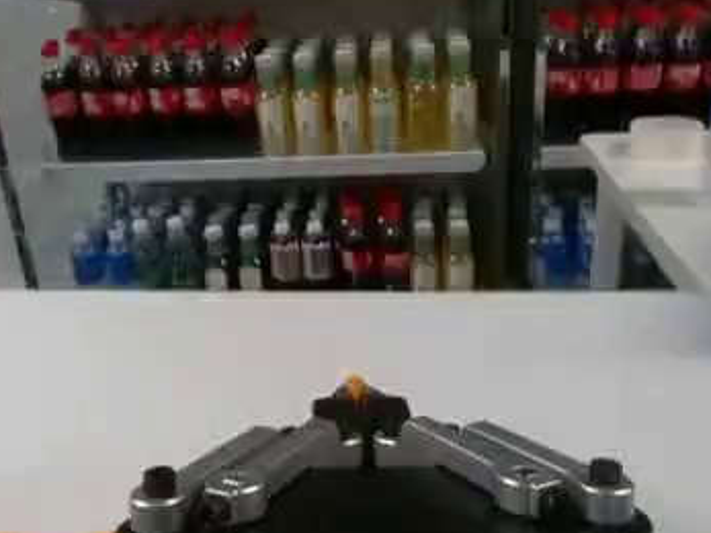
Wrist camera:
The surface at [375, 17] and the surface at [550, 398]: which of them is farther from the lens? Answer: The surface at [375, 17].
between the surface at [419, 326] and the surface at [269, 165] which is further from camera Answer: The surface at [269, 165].
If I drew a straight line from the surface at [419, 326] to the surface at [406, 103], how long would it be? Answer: 2.6 feet.
